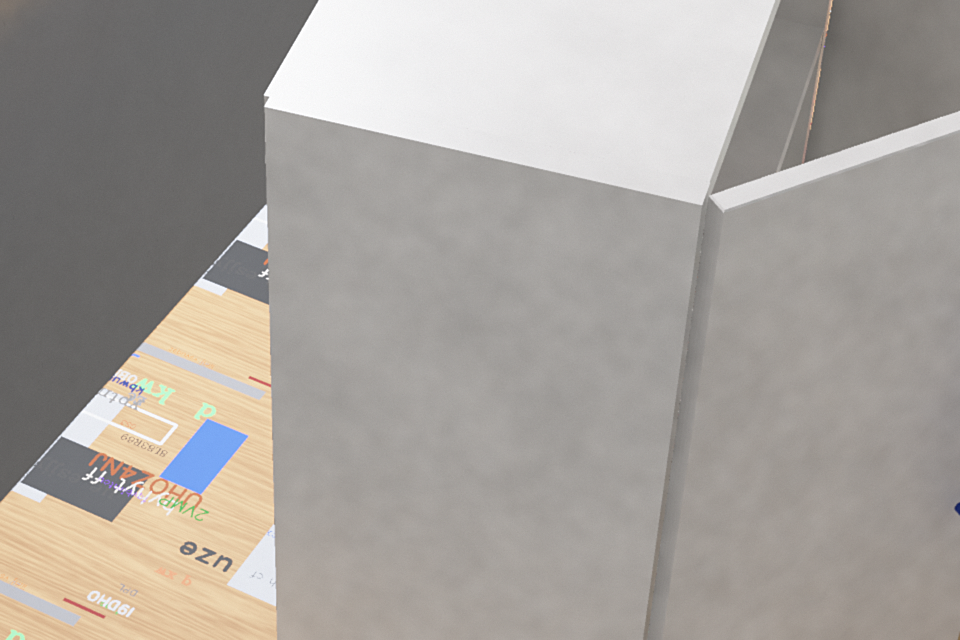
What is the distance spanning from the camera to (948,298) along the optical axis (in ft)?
4.473

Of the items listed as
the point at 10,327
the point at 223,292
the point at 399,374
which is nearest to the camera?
the point at 399,374

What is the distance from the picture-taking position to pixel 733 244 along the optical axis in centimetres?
123.9

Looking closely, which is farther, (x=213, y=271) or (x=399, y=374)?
(x=213, y=271)

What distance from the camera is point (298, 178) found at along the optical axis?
50.69 inches

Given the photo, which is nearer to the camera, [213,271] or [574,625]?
[574,625]

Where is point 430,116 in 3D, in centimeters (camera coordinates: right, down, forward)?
(-2.5, -10.2, 126.1)

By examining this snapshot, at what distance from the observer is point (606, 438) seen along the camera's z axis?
134.9 cm

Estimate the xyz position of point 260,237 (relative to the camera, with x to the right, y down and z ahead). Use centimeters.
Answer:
(-16.7, -6.3, 192.3)

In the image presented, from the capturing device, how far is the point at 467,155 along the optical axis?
4.080 feet

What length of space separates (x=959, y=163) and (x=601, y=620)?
13.70 inches

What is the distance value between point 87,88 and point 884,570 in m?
0.842

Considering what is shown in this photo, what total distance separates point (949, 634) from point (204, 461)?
20.53 inches

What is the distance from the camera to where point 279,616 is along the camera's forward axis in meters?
1.538

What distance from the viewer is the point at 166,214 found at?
7.425ft

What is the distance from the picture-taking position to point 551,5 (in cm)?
133.1

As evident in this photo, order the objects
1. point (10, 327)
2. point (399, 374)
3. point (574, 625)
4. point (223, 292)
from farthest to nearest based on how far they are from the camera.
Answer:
point (10, 327) > point (223, 292) > point (574, 625) > point (399, 374)

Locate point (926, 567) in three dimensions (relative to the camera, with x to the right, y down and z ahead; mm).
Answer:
(273, 151, 1544)

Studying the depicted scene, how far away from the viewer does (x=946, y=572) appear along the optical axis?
5.118 ft

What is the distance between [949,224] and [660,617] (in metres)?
0.288

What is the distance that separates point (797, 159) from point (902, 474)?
0.399 m

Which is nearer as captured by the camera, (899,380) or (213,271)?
(899,380)

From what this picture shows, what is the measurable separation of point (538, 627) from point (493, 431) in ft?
0.519
